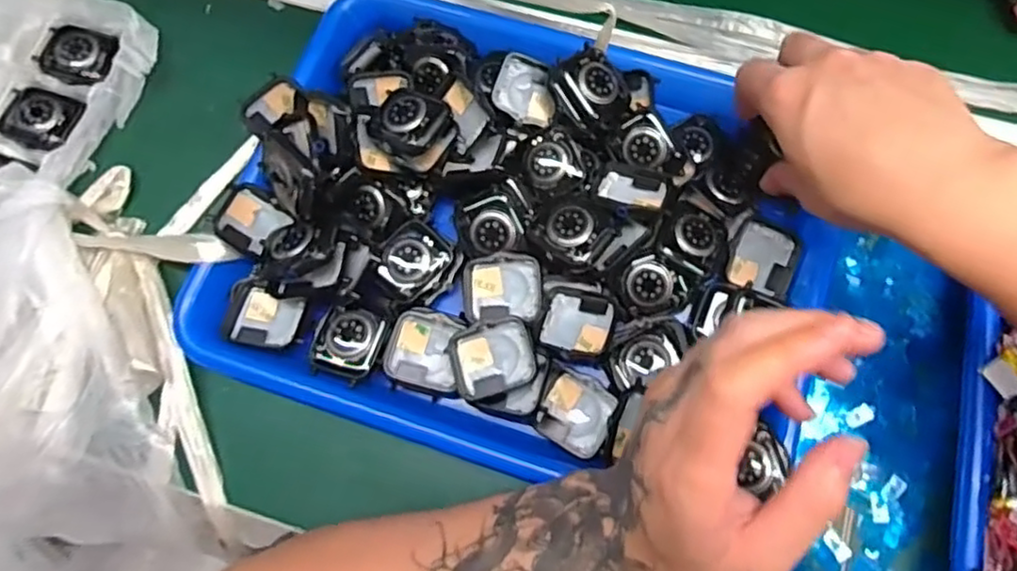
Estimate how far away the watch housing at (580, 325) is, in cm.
36.1
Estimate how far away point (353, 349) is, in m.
0.350
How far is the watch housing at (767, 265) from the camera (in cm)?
37.6
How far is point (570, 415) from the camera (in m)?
0.351
